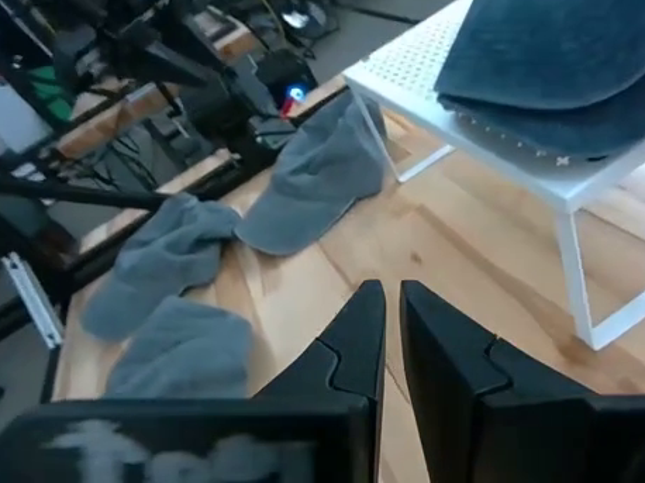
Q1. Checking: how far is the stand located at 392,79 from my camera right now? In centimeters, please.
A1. 43.6 cm

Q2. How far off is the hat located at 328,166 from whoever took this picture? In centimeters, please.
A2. 57.6 cm

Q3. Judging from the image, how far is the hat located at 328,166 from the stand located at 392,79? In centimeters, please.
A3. 16.9 cm

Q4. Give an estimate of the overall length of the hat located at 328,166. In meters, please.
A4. 0.214 m

